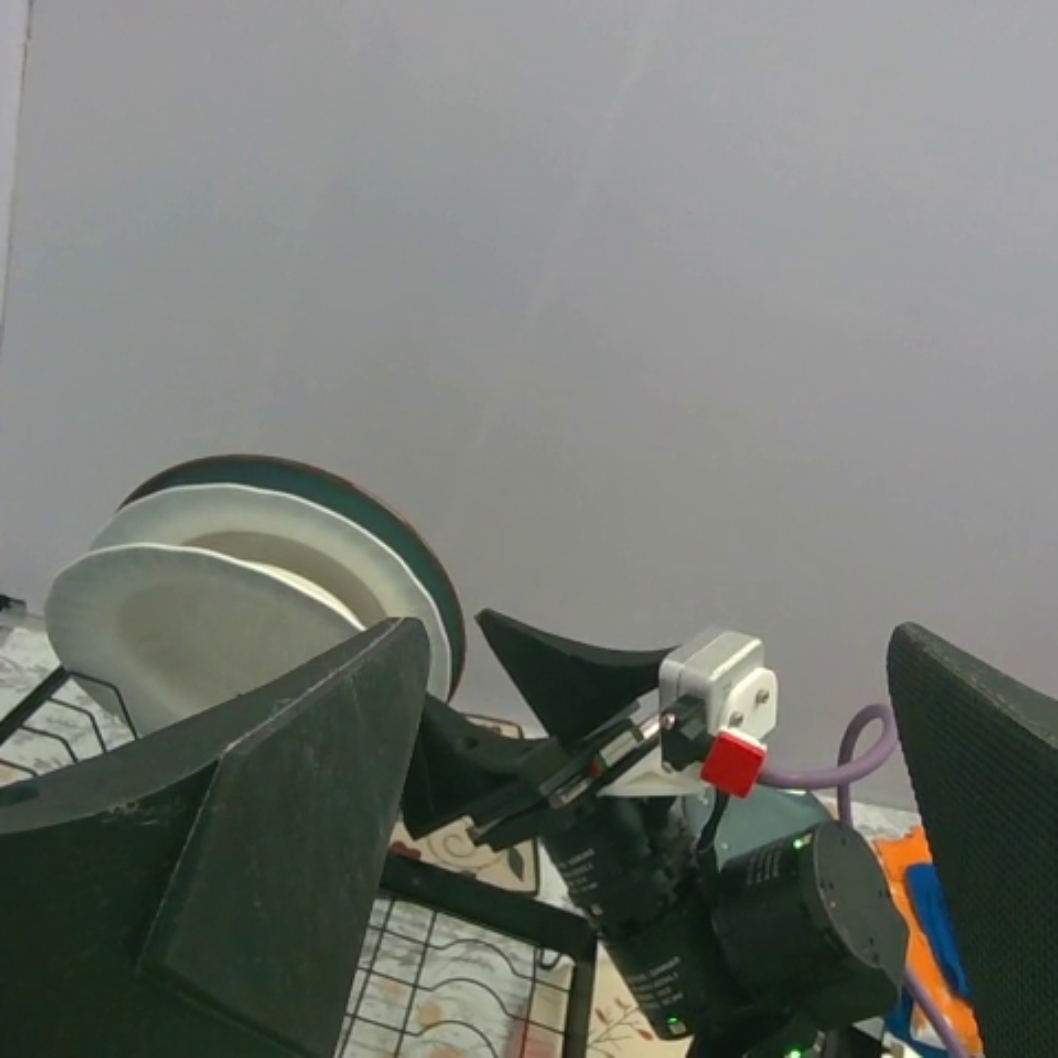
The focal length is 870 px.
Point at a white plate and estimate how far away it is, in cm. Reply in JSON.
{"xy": [247, 523], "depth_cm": 44.3}
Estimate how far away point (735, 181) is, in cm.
69.8
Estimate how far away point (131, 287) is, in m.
0.675
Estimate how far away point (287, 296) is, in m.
0.697
